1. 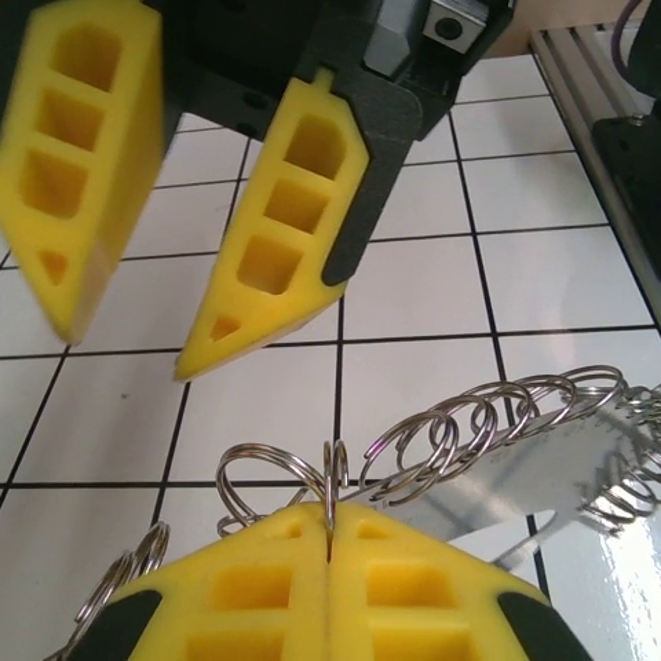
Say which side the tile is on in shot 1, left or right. right
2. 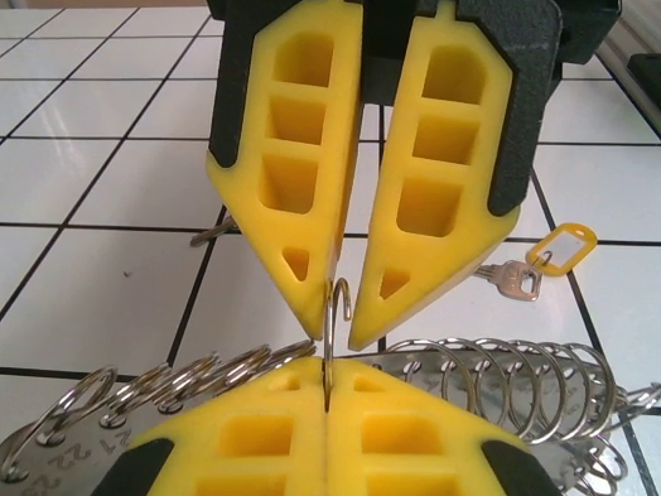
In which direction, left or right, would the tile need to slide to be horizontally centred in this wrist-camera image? right
